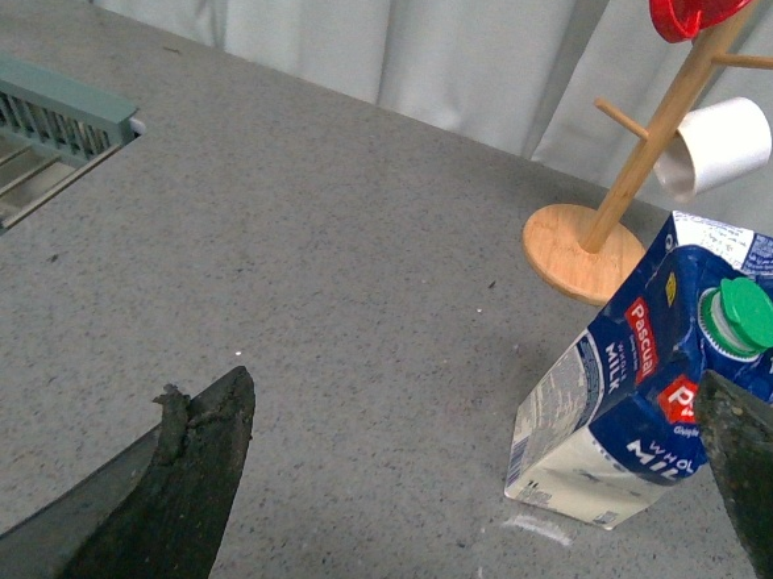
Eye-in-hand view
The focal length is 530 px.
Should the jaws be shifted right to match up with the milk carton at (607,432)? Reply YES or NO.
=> YES
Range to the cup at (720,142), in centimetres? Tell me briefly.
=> Somewhere near 41.2 centimeters.
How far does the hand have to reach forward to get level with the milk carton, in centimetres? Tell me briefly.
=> 10.5 centimeters or so.
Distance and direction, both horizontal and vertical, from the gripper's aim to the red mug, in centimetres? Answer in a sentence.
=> You'd go 15.2 centimeters to the right and 6.3 centimeters up.
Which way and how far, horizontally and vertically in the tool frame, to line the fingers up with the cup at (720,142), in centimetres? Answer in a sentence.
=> In gripper coordinates, pointing the fingers straight at the cup at (720,142) calls for a shift of 22.7 centimeters to the right and 3.6 centimeters down.
